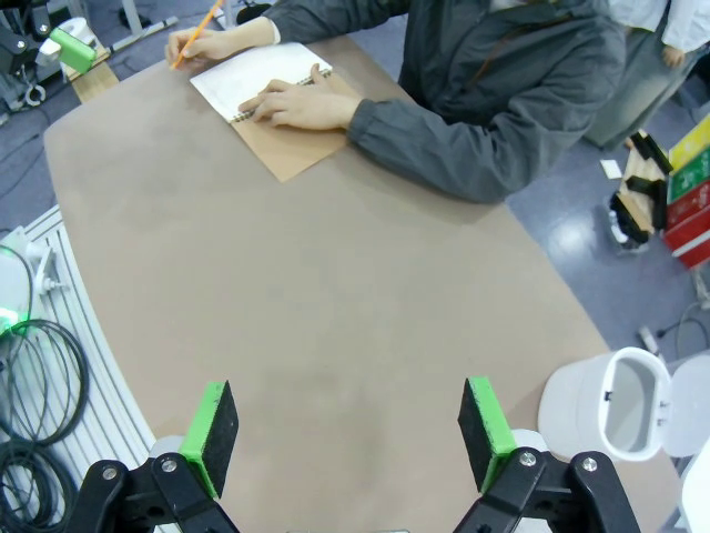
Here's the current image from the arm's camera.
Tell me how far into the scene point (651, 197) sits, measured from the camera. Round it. 182 cm
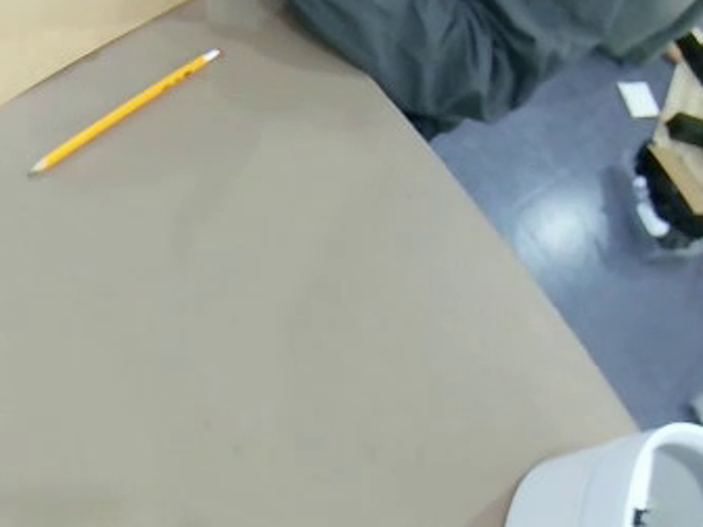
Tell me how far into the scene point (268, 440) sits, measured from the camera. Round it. 48 cm
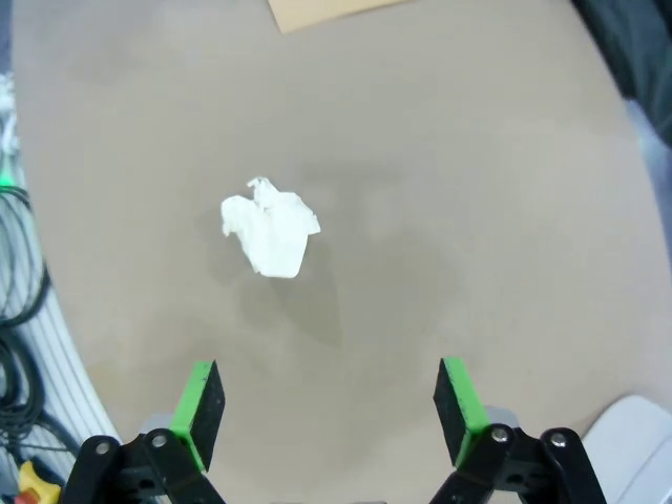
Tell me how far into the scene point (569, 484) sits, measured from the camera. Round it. 7 cm
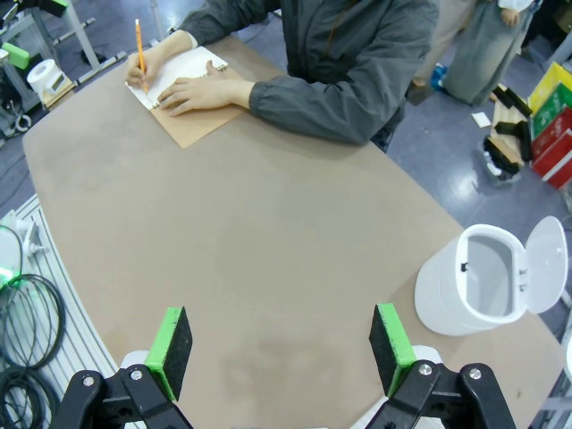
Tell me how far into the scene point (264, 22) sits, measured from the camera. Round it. 217 cm
